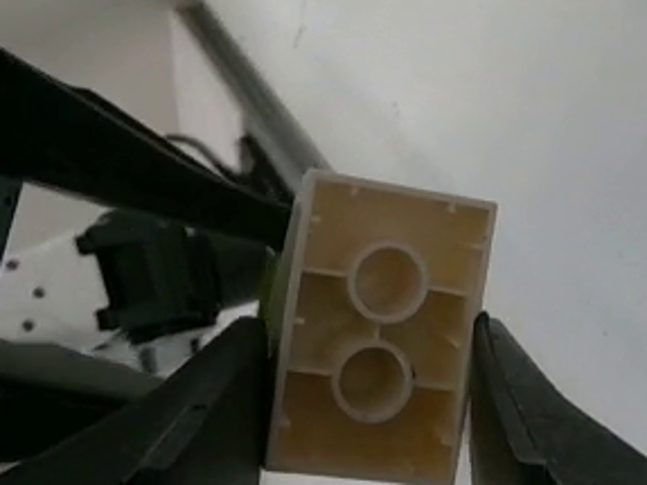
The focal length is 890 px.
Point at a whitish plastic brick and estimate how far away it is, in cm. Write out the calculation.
Position in the image: (375, 301)
Endpoints: (349, 477), (394, 187)
Span in the image = sqrt((394 - 349)^2 + (477 - 187)^2) = 293 px
Real span ≈ 4.6 cm
Depth = focal length * real span / span in the image = 890 * 4.6 / 293 = 14.0 cm
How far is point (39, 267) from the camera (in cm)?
49.9
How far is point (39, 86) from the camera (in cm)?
13.8
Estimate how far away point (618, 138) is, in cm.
28.5
